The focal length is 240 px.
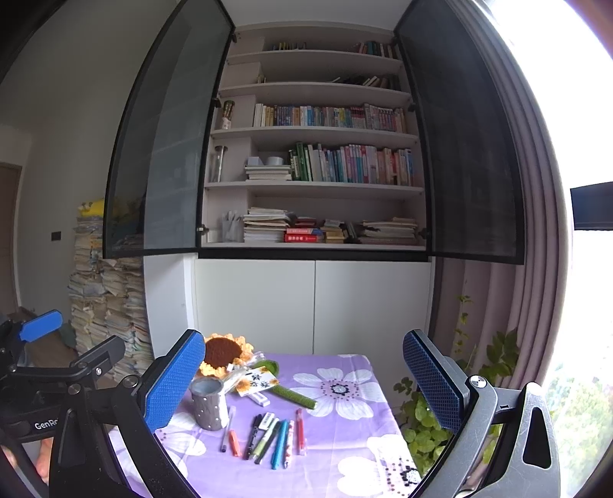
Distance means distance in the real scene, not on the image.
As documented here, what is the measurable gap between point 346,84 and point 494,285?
3.671 ft

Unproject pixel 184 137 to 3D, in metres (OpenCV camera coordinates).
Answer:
(-0.492, -0.508, 0.775)

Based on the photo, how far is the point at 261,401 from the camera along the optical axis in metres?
0.48

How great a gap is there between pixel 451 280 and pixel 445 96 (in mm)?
818

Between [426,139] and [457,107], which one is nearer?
[457,107]

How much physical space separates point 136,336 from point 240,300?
714 millimetres

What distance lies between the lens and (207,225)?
102.5 centimetres

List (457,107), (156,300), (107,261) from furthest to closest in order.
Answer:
1. (107,261)
2. (156,300)
3. (457,107)

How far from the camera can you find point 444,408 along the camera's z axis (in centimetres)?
6.7

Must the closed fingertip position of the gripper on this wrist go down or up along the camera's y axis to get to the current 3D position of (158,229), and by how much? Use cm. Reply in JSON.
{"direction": "up", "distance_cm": 14.6}

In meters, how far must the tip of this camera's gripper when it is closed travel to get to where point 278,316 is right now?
0.87

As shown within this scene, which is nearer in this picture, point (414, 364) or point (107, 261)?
point (414, 364)

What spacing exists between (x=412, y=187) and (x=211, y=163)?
3.078 feet

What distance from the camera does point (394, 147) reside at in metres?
1.07

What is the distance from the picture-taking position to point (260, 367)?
23.58 inches

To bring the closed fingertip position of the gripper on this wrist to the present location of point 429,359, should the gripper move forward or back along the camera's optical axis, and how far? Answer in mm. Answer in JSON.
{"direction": "back", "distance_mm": 44}

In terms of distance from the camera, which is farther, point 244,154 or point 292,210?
point 292,210

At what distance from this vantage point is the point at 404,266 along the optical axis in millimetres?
955

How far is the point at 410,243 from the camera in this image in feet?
3.48

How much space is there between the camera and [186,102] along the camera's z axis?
730 mm

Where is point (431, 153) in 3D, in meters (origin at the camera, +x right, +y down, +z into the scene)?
(0.594, -0.507, 0.905)

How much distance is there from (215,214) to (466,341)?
1218mm

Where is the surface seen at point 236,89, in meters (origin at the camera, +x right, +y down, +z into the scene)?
(-0.350, -0.888, 0.939)

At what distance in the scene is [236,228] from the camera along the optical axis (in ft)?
3.28

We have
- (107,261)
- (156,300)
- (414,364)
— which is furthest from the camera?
(107,261)

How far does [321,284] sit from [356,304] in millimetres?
173

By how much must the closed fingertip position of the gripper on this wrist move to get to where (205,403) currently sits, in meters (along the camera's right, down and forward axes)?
(-0.189, 0.232, 0.231)
